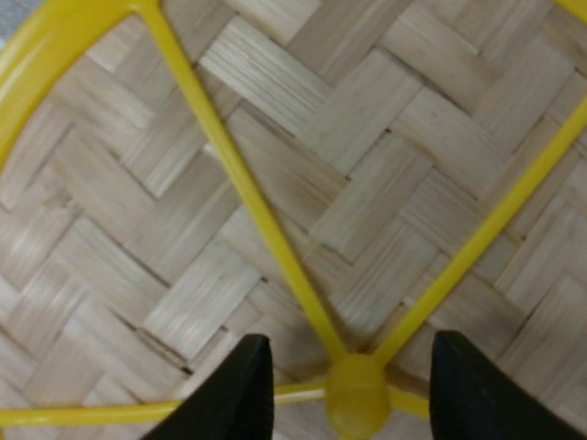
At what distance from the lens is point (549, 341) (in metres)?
0.125

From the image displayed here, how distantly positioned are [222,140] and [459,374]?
6.6 cm

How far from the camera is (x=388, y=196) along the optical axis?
0.117 metres

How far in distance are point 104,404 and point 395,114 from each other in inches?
3.69

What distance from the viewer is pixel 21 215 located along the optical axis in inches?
4.98

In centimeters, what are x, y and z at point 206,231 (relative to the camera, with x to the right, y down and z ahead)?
(-1.9, 0.3, 12.1)

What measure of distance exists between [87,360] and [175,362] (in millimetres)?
20

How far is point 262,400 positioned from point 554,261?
2.82 inches

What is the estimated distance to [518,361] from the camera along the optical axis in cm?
12.6

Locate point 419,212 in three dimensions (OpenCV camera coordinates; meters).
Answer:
(0.027, -0.002, 0.118)

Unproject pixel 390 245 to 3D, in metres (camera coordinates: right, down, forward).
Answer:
(0.021, 0.005, 0.118)

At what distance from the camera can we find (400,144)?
0.116 m

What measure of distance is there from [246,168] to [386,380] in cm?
5.7

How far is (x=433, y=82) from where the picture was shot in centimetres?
11.5

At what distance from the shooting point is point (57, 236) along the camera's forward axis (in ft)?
0.412

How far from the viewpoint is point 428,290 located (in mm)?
120

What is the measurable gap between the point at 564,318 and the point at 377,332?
0.144ft

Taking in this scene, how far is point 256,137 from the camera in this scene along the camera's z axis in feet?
0.387
